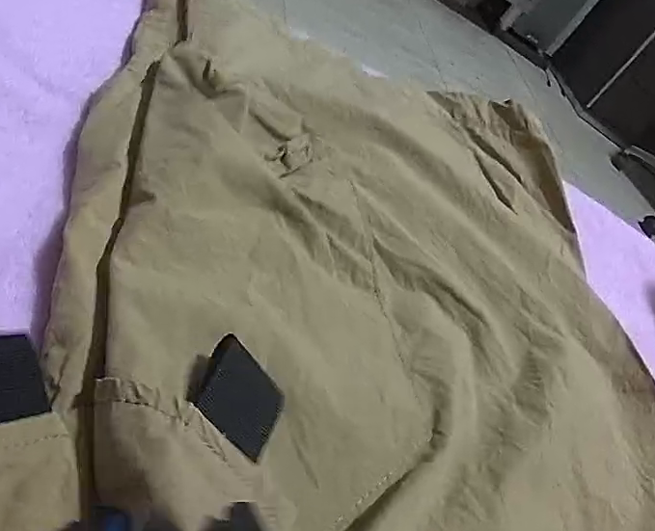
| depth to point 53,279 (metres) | 0.202 |
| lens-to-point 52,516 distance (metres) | 0.149 |
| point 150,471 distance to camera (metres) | 0.145 |
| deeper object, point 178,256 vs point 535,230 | point 535,230 |
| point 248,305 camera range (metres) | 0.212 |
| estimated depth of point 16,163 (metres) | 0.224 |
